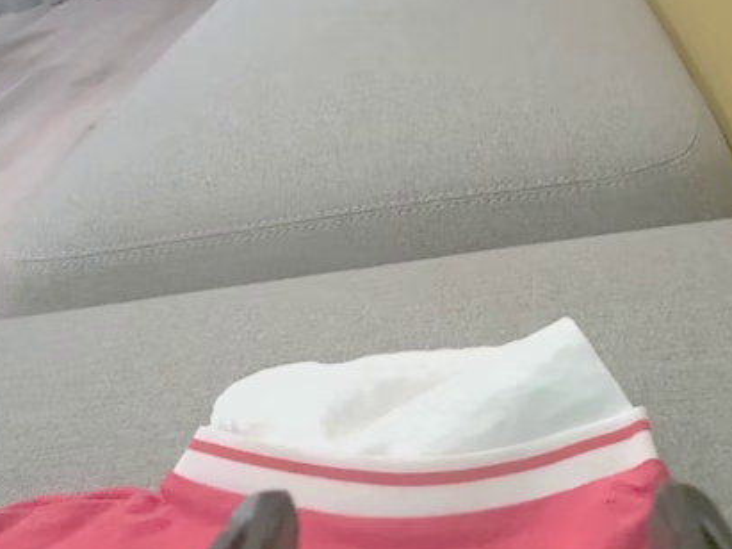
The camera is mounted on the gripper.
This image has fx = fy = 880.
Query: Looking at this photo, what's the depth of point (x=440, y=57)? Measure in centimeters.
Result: 77.6 cm
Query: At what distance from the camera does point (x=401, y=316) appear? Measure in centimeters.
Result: 38.8 cm
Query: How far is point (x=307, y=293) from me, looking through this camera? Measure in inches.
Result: 17.2 in
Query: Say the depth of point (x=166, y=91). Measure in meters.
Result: 0.877 m
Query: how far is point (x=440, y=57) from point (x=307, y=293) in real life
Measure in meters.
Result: 0.398 m
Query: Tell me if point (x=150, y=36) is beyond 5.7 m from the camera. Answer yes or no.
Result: no
